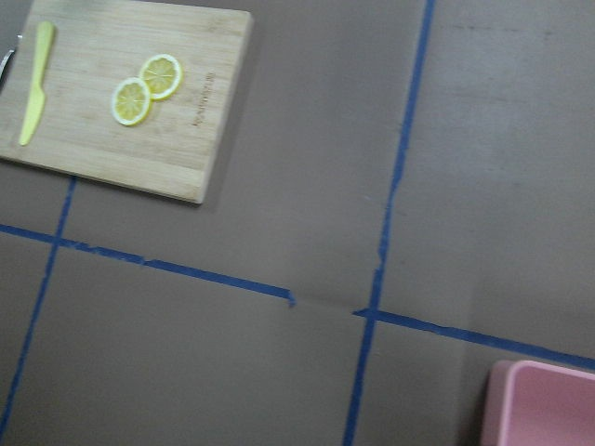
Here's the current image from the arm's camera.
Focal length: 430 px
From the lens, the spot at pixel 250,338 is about 0.459 metres away.
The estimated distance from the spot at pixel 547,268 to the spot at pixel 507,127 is 0.147 metres.
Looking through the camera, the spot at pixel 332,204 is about 0.467 metres away.
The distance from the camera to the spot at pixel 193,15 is 0.535 metres.
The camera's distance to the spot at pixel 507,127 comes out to 0.441 metres.
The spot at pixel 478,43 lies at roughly 0.464 metres from the camera.
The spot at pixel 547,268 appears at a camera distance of 0.409 metres.
